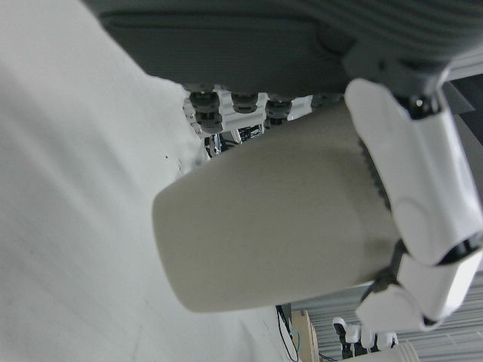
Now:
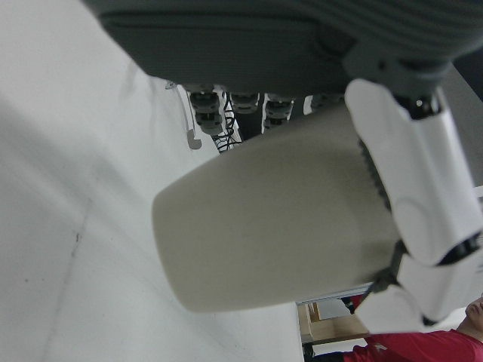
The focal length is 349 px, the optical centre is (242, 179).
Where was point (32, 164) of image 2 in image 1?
[105, 311]
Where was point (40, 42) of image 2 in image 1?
[116, 189]
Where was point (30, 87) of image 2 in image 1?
[107, 236]
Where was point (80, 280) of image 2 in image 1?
out of view
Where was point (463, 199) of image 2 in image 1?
moved
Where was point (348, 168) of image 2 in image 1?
moved
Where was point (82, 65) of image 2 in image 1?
[144, 195]
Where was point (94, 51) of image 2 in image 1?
[153, 177]
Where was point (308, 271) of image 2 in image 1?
moved
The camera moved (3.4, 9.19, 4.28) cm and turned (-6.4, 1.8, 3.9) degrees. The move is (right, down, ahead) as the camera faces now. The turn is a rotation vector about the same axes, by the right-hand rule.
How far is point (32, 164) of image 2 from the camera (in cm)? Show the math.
Match in image 1: (105, 311)
Lens distortion: small
Corrected for the turn = (105, 311) rotated by (6.4, -1.8, -3.9) degrees = (105, 278)
Shift in y = 278 − 164 = 114 px
Pixels from centre = 278 − 179 = 99 px
Depth = (focal length × move down − pixels from centre × move ahead) ÷ shift = (349 × 9.19 − 99 × 4.28) ÷ 114 = (3207.31 − 423.72) ÷ 114 = 2783.59 ÷ 114 = 24.4 cm
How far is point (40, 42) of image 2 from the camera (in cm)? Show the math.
Match in image 1: (116, 189)
Lens distortion: small
Corrected for the turn = (116, 189) rotated by (6.4, -1.8, -3.9) degrees = (103, 159)
Shift in y = 159 − 42 = 117 px
Pixels from centre = 159 − 179 = -20 px
Depth = (focal length × move down − pixels from centre × move ahead) ÷ shift = (349 × 9.19 − (-20) × 4.28) ÷ 117 = (3207.31 − (-85.6)) ÷ 117 = 3292.91 ÷ 117 = 28.1 cm
